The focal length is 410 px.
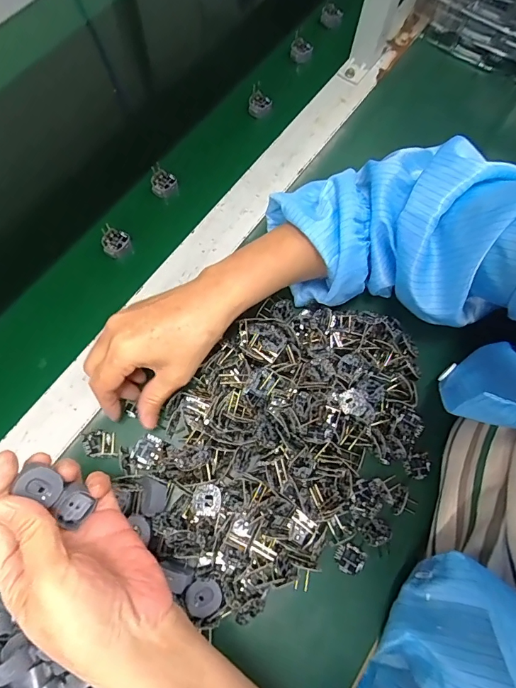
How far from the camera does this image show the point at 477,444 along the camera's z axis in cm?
30.6

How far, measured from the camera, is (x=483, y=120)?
0.541 metres

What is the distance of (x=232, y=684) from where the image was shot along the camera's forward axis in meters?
0.256

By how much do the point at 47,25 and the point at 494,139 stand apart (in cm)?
84.0

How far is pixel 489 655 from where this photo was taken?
0.227 m

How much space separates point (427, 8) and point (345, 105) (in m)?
0.173

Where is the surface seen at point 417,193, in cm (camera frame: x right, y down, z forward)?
(12.5, -11.8, 32.0)

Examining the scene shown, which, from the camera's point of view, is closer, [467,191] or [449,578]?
[449,578]

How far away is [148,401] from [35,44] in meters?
0.877

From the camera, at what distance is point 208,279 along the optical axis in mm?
319

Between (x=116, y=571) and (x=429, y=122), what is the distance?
0.621 metres

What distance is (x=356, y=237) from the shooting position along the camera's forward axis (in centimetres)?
33.3

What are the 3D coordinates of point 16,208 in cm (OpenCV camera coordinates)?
(-46.6, -26.1, 78.6)

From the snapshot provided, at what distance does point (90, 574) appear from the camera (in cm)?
22.7

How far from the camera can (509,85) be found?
0.514 meters

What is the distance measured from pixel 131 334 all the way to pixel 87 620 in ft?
0.567

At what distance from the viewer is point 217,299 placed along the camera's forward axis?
31.1 centimetres

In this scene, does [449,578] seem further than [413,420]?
No

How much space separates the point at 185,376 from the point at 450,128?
50.4 cm

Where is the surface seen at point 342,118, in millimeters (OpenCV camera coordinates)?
(101, -267, 483)

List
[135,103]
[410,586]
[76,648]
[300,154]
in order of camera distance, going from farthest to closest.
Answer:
[135,103]
[300,154]
[410,586]
[76,648]

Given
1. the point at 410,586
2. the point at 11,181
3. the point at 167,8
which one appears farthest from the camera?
the point at 167,8

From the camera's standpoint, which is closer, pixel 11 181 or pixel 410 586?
pixel 410 586
